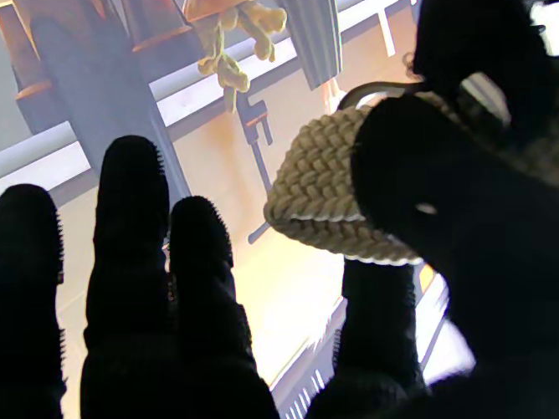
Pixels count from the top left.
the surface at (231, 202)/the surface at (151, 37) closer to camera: surface at (151, 37)
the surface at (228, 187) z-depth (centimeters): 50.4
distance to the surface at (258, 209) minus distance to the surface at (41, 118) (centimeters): 20.6
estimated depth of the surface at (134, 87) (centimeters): 40.0
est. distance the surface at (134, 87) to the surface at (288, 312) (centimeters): 35.6
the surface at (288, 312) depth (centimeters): 61.5
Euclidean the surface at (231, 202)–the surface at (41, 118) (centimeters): 22.6
